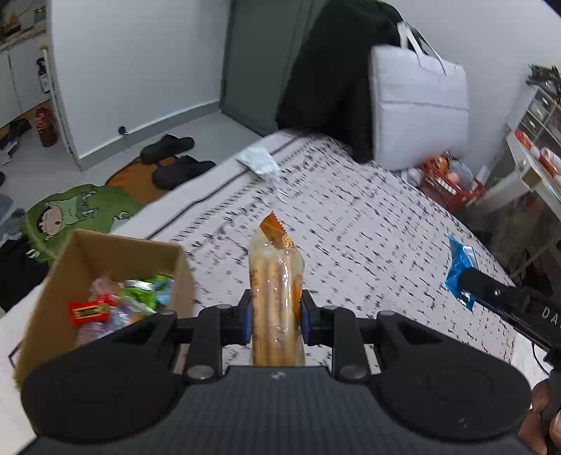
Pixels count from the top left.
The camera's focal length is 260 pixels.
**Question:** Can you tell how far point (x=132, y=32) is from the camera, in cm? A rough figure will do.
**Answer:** It's 76 centimetres away.

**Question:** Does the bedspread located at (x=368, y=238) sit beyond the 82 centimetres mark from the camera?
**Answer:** no

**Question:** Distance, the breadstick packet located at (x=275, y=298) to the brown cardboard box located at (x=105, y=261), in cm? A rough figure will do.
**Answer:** 26 centimetres

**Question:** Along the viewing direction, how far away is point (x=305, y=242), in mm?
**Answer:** Estimated at 401 millimetres.

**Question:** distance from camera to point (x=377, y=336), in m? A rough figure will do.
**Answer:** Close to 0.09 metres.

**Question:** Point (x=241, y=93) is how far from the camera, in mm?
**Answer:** Maybe 1345 millimetres.

